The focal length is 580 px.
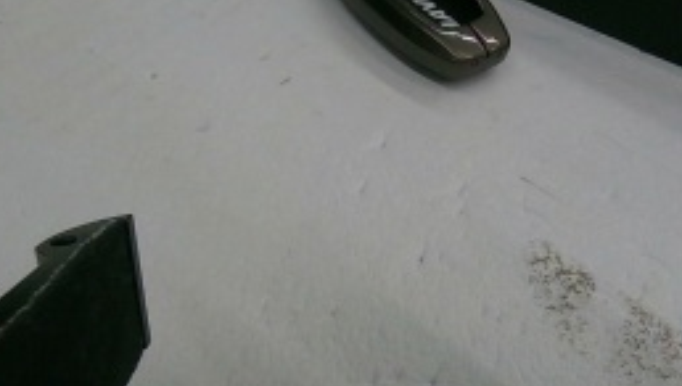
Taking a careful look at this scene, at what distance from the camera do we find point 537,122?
183mm

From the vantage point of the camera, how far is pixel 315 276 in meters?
0.15

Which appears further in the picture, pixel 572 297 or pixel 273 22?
pixel 273 22

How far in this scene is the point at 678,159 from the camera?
0.17 m

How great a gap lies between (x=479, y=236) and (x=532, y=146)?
0.132 ft

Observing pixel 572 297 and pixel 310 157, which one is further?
pixel 310 157

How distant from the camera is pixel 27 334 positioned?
65 mm

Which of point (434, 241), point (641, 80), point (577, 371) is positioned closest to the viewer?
point (577, 371)

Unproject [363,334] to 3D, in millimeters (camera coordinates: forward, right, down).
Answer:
(136, 5, 34)

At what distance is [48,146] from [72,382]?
0.391 ft

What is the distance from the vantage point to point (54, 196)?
0.528ft

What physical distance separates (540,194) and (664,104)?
0.06 meters

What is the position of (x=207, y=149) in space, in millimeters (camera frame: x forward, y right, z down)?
(173, -40, -13)

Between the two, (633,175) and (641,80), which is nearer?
(633,175)

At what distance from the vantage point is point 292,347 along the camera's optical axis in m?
0.13

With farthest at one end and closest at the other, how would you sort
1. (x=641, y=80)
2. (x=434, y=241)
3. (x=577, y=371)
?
1. (x=641, y=80)
2. (x=434, y=241)
3. (x=577, y=371)

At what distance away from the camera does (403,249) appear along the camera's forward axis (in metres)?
0.15

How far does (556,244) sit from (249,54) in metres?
0.12

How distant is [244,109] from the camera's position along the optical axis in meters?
0.18

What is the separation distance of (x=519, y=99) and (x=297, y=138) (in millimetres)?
75

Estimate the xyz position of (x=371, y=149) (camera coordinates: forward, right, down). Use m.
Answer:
(0.174, 0.009, -0.013)

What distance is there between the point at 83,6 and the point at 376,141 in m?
0.13

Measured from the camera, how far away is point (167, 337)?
13.5 cm
